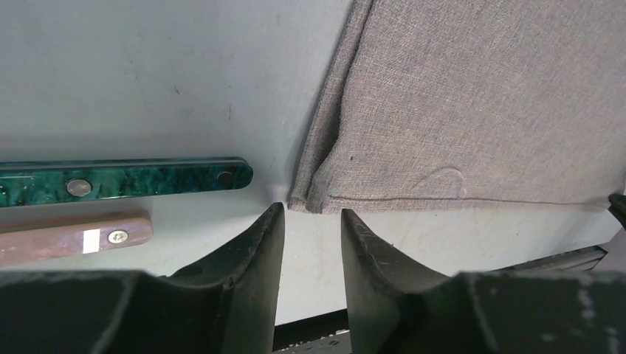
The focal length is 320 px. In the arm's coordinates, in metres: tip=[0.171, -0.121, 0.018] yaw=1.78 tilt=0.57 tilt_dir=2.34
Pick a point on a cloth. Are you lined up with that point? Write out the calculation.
Cloth: pixel (470, 116)
Going straight down, the gripper lands at: (298, 200)
Error right in the image ≈ 0.116 m
Error up in the image ≈ 0.022 m
Image right, in the arm's axes = (cos(yaw), sin(yaw)) = (cos(1.78), sin(1.78)) = (-0.208, 0.978)
Image up, in the arm's axes = (-sin(yaw), cos(yaw)) = (-0.978, -0.208)
Move = error right * image right + error up * image up = 0.116 * (-0.208, 0.978) + 0.022 * (-0.978, -0.208) = (-0.046, 0.109) m
New position = tip + move = (0.171, -0.121) + (-0.046, 0.109) = (0.125, -0.012) m
Distance to move = sqrt((-0.046)^2 + 0.109^2) = 0.118 m
Lined up (within 0.02 m)? 0.118 >= 0.02, so no
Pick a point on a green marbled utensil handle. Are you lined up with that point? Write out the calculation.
Green marbled utensil handle: pixel (53, 182)
Going straight down, the gripper lands at: (298, 200)
Error right in the image ≈ -0.086 m
Error up in the image ≈ 0.044 m
Image right, in the arm's axes = (cos(yaw), sin(yaw)) = (cos(1.78), sin(1.78)) = (-0.208, 0.978)
Image up, in the arm's axes = (-sin(yaw), cos(yaw)) = (-0.978, -0.208)
Move = error right * image right + error up * image up = -0.086 * (-0.208, 0.978) + 0.044 * (-0.978, -0.208) = (-0.025, -0.093) m
New position = tip + move = (0.171, -0.121) + (-0.025, -0.093) = (0.146, -0.214) m
Distance to move = sqrt((-0.025)^2 + (-0.093)^2) = 0.096 m
Lined up (within 0.02 m)? 0.096 >= 0.02, so no
